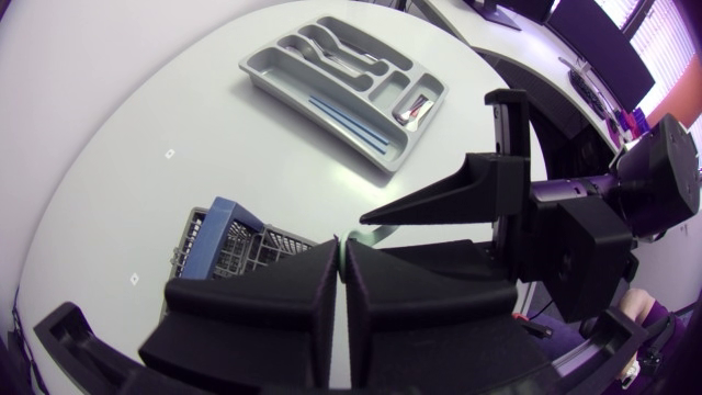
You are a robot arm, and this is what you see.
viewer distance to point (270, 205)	366 mm
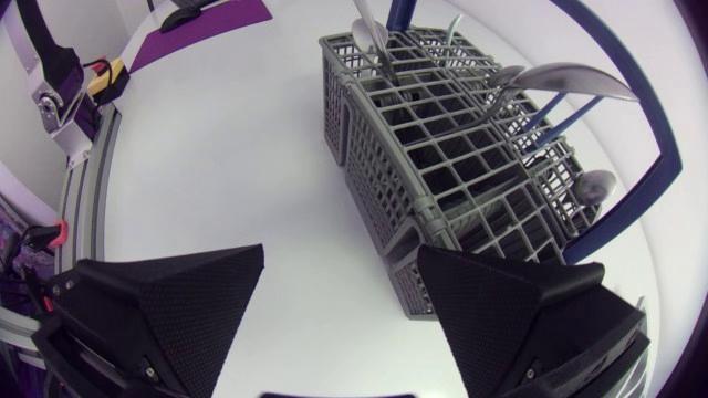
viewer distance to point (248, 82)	323 mm
